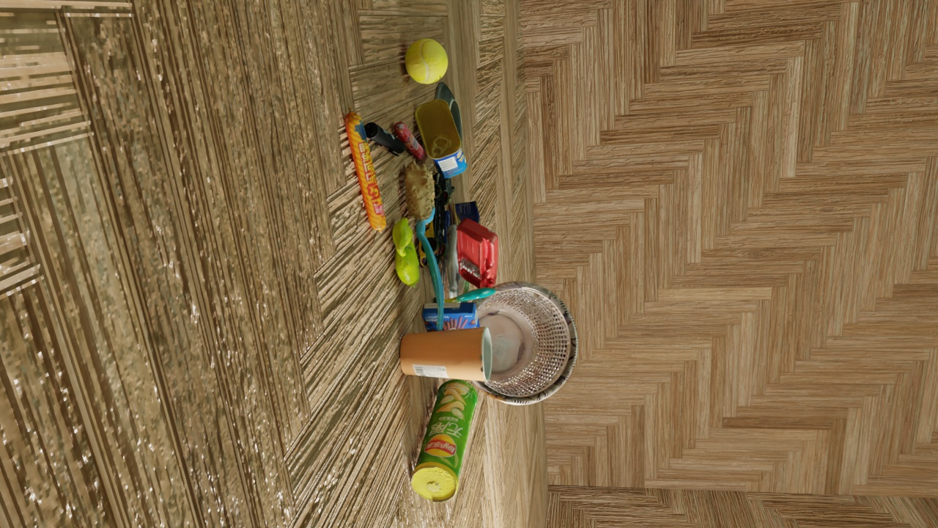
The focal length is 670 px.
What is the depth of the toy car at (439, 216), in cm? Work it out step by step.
Opposite edges: (441, 173), (421, 267)
Actual size across the line of sight ~ 15.3 cm
Apparent size = sqrt((441 - 421)**2 + (267 - 173)**2) = 96 px
Distance = focal length * actual size / apparent size = 670 * 15.3 / 96 = 106.8 cm
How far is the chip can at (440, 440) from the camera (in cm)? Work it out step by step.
Opposite edges: (464, 381), (429, 499)
Actual size across the line of sight ~ 19.7 cm
Apparent size = sqrt((464 - 429)**2 + (499 - 381)**2) = 123 px
Distance = focal length * actual size / apparent size = 670 * 19.7 / 123 = 107.3 cm
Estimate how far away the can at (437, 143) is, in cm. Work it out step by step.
Opposite edges: (428, 101), (453, 177)
Actual size across the line of sight ~ 12.8 cm
Apparent size = sqrt((453 - 428)**2 + (177 - 101)**2) = 80 px
Distance = focal length * actual size / apparent size = 670 * 12.8 / 80 = 107.2 cm
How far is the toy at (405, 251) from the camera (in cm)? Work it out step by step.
Opposite edges: (403, 217), (409, 286)
Actual size across the line of sight ~ 9.5 cm
Apparent size = sqrt((409 - 403)**2 + (286 - 217)**2) = 69 px
Distance = focal length * actual size / apparent size = 670 * 9.5 / 69 = 92.2 cm
